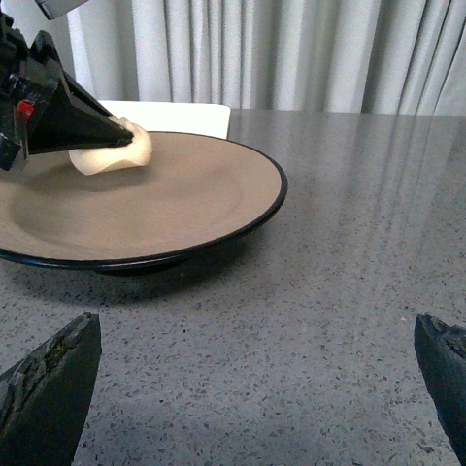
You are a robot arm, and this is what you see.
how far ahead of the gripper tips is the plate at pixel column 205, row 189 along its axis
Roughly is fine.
Around 22 cm to go.

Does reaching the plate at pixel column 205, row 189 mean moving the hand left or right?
My answer: left.

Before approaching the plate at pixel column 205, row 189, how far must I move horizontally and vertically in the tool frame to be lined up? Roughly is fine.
Move 2 cm to the left and 5 cm down.

